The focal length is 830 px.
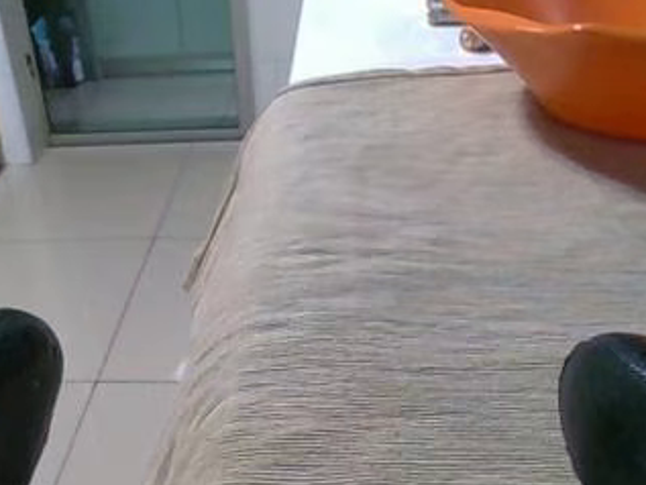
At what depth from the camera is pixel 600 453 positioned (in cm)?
9.5

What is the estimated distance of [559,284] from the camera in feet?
0.846

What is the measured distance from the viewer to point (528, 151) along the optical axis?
1.160 feet

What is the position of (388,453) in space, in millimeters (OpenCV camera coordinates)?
(15, 49, 192)

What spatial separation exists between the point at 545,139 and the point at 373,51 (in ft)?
0.538

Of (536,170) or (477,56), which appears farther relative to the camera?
(477,56)

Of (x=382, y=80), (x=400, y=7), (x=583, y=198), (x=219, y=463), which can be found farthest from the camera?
(x=400, y=7)

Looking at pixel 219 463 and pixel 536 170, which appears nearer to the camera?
pixel 219 463

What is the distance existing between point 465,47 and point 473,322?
11.53 inches

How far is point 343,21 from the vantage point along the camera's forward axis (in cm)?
56.5

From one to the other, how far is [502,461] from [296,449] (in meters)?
0.048

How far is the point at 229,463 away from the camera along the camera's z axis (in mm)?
196

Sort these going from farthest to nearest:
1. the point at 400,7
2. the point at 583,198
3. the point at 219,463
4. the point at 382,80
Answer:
the point at 400,7, the point at 382,80, the point at 583,198, the point at 219,463

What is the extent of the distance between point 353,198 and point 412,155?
4.9 centimetres

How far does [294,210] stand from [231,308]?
6.1 centimetres

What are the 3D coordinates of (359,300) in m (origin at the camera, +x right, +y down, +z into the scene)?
(0.011, 0.018, 0.251)

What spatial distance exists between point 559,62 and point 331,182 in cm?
9.9

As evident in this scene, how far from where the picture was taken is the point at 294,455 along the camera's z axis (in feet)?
0.633

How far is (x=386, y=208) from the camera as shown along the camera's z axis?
1.007ft

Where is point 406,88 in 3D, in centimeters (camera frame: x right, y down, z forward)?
(4.2, -7.8, 43.3)

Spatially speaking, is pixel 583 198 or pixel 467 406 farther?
pixel 583 198

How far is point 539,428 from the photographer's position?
7.87 inches

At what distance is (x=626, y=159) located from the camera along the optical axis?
1.131ft
